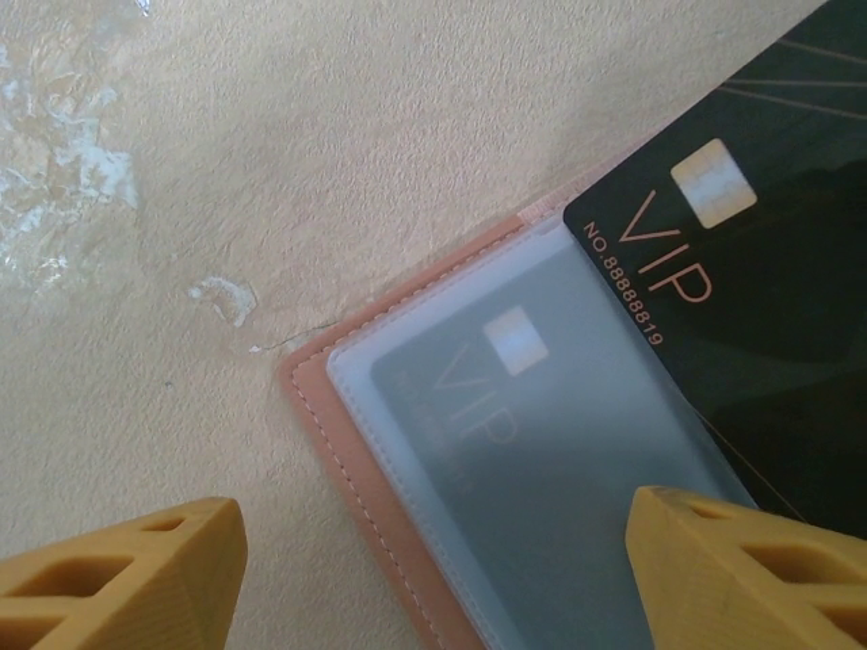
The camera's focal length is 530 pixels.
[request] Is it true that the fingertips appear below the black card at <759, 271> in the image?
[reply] Yes.
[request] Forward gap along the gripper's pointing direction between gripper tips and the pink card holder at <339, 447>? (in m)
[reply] 0.014 meters.
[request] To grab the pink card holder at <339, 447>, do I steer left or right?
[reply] Left.
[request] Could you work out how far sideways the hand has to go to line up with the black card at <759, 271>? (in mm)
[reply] 49 millimeters right.
